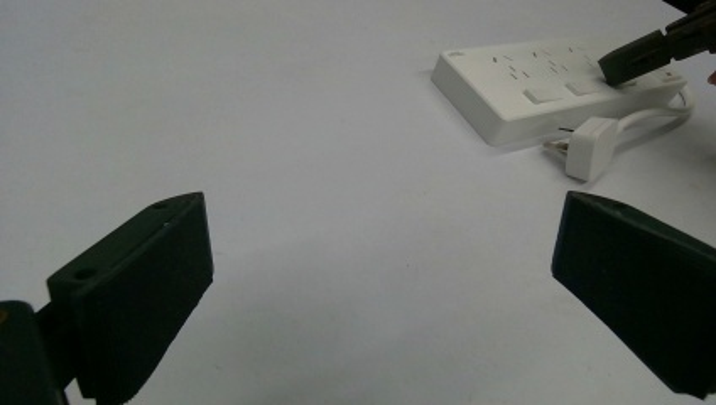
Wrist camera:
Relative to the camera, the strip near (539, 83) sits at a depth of 11 in.
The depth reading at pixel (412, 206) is 9 in.
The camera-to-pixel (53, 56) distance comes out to 10 in.
